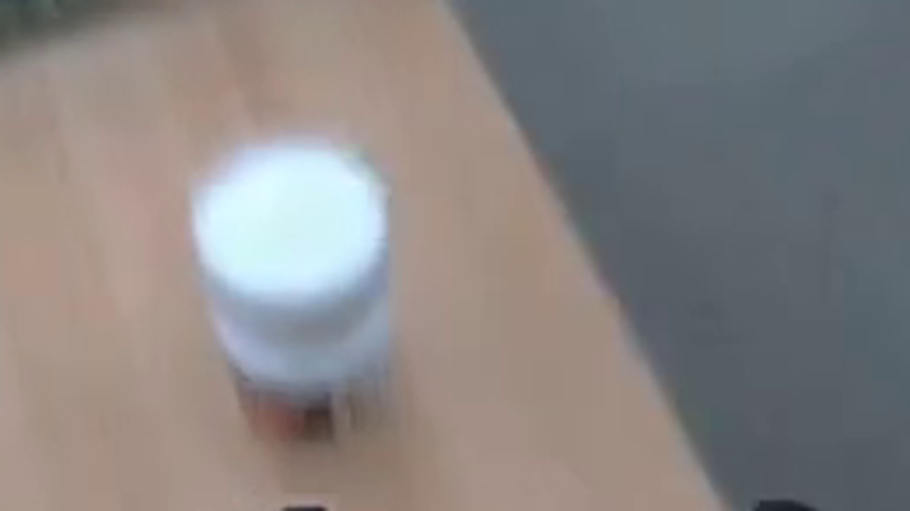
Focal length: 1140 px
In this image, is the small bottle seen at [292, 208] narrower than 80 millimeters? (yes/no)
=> Yes.
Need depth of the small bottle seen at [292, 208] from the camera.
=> Estimated at 197 millimeters.
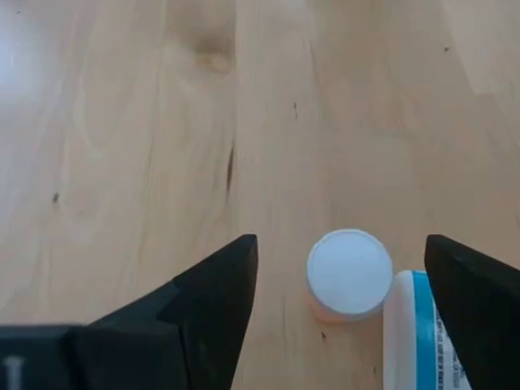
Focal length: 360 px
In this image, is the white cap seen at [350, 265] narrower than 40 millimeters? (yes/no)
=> Yes.
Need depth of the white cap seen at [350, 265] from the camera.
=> Estimated at 107 millimeters.
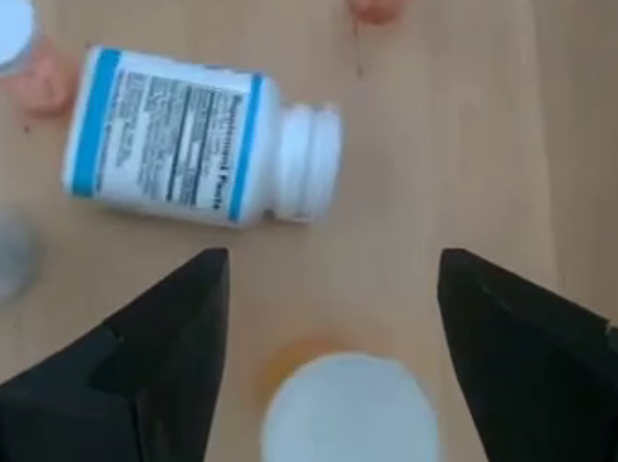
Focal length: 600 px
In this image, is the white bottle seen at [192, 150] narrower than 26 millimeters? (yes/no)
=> No.
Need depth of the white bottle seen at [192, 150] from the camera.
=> Estimated at 180 millimeters.
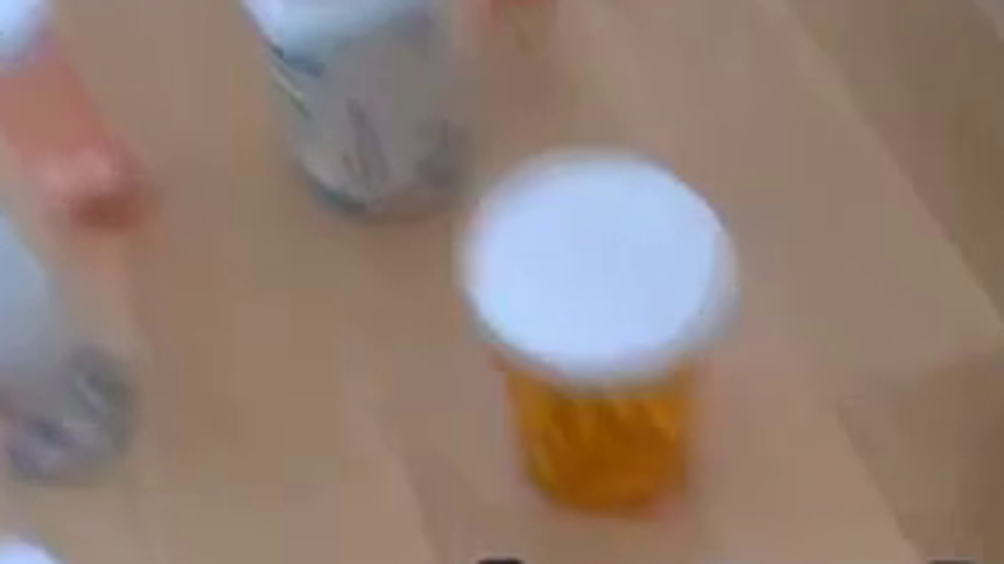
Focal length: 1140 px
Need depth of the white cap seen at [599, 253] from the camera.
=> Estimated at 195 millimeters.
